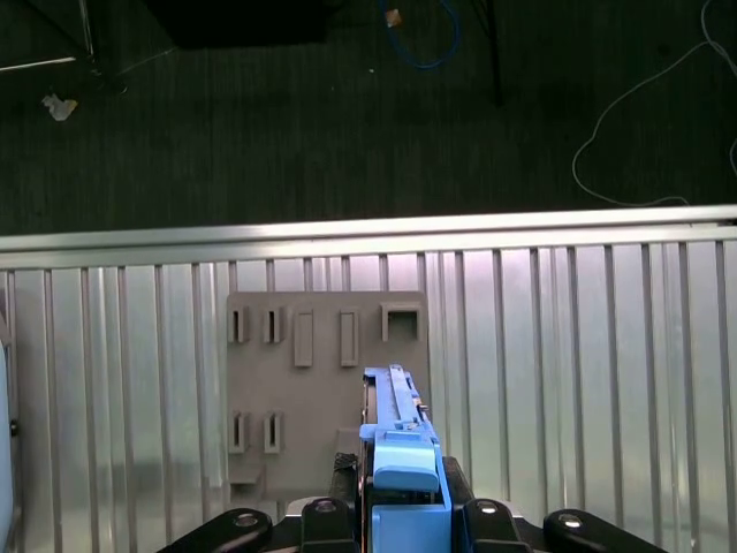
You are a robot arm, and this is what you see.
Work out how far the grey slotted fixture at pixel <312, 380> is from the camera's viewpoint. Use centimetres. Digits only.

46.8

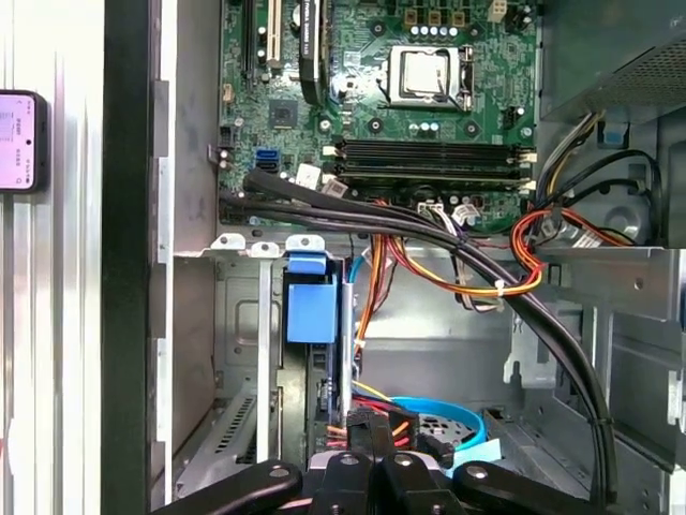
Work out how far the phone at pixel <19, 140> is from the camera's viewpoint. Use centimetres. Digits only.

32.4

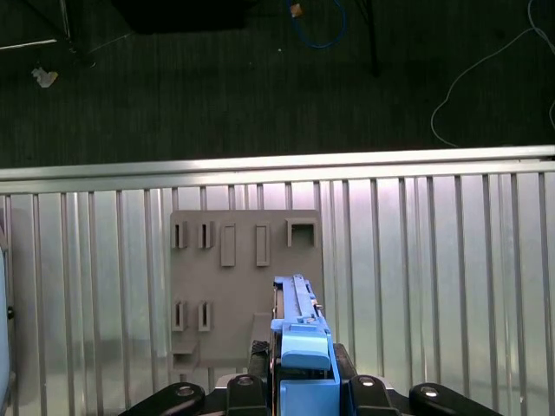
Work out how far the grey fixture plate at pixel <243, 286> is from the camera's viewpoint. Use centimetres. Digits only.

46.8

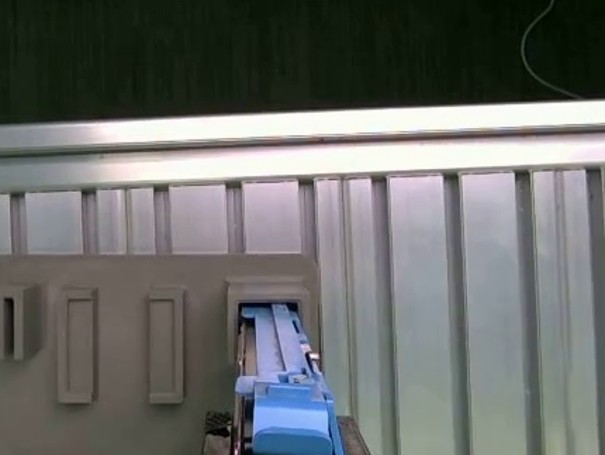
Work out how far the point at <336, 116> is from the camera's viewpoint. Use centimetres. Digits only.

30.6

